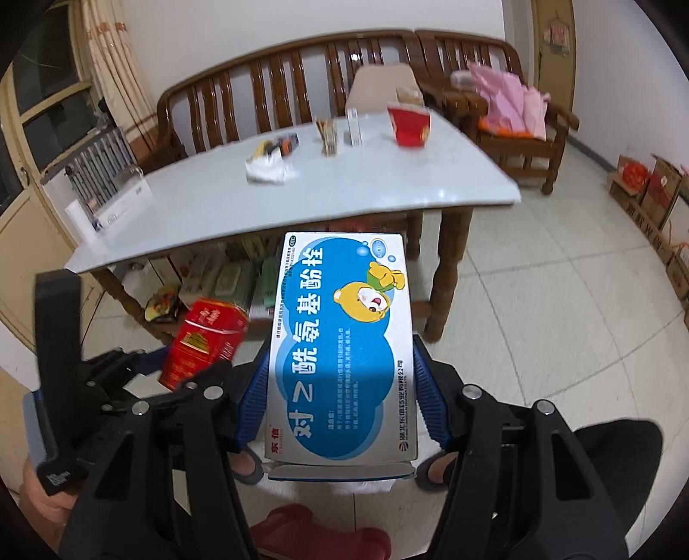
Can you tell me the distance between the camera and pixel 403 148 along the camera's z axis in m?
0.45

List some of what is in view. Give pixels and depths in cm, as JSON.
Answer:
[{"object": "red carton", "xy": [409, 125], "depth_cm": 41.5}, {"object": "white table", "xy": [388, 185], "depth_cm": 36.1}, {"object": "crumpled tissue", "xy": [267, 170], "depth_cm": 41.7}, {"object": "wooden bench", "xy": [267, 99], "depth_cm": 128.2}]

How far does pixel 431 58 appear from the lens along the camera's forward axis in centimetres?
103.6

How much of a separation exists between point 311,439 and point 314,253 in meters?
0.08

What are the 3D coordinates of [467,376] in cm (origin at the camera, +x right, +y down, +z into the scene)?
(34.2, 27.9, 64.7)

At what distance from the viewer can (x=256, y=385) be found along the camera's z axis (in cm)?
8.1

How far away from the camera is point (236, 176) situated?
19.14 inches

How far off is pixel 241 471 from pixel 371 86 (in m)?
1.63

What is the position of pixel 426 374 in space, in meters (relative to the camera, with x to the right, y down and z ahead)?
(0.029, 0.034, 0.086)

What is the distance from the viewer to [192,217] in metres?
0.41

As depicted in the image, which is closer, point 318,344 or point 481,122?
point 318,344

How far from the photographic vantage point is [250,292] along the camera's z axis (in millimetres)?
699

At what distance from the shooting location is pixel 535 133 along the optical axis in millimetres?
888

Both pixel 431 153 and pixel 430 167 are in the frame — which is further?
pixel 431 153

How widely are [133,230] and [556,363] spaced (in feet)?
3.91

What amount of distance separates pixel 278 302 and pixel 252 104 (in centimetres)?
169.1

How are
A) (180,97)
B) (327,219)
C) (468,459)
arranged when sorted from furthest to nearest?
1. (180,97)
2. (327,219)
3. (468,459)

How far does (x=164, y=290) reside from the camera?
71.3 cm
